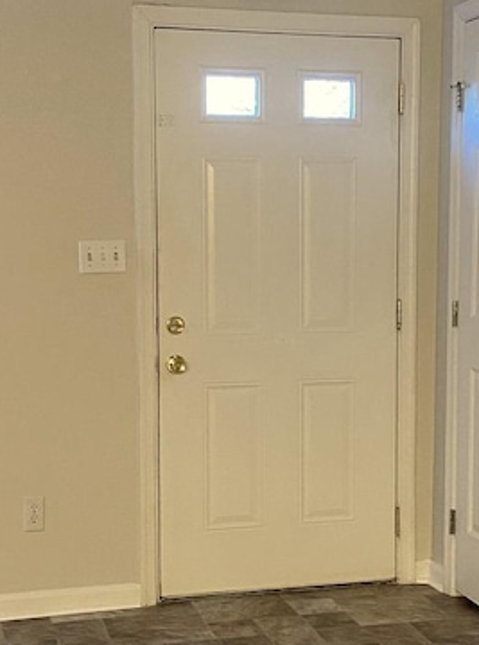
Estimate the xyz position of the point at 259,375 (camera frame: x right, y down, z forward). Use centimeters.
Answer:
(7, 18, 495)

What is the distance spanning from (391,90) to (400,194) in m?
0.36

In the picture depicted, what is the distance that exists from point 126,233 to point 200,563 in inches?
45.7

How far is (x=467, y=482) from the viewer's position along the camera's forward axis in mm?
4757

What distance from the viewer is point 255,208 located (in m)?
4.91

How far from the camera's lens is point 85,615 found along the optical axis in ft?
15.5

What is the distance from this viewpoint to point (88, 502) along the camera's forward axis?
188 inches

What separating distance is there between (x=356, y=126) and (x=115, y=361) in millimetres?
1171

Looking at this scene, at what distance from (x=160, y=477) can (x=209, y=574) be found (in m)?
0.39

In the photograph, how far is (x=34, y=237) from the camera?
15.4 feet

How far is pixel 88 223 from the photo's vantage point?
473cm

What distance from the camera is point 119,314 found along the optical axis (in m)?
4.77

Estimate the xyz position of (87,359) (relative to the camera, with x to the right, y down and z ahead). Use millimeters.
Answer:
(-502, 125, 4748)

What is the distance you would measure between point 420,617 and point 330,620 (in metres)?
0.30

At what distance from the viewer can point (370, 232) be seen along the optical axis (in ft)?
16.4

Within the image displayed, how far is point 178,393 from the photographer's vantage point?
191 inches

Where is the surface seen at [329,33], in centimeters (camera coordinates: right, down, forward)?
(31, -98, 493)

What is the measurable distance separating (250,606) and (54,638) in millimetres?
704
